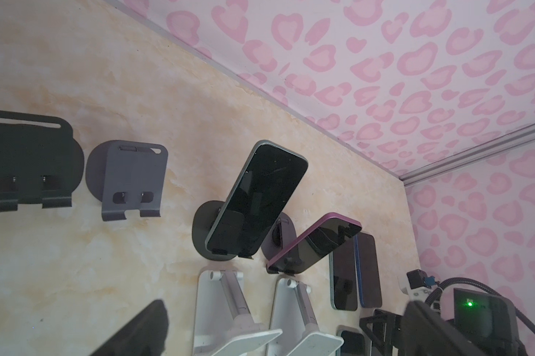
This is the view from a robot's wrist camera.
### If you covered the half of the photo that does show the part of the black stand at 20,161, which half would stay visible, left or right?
Right

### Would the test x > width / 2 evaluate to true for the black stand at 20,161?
No

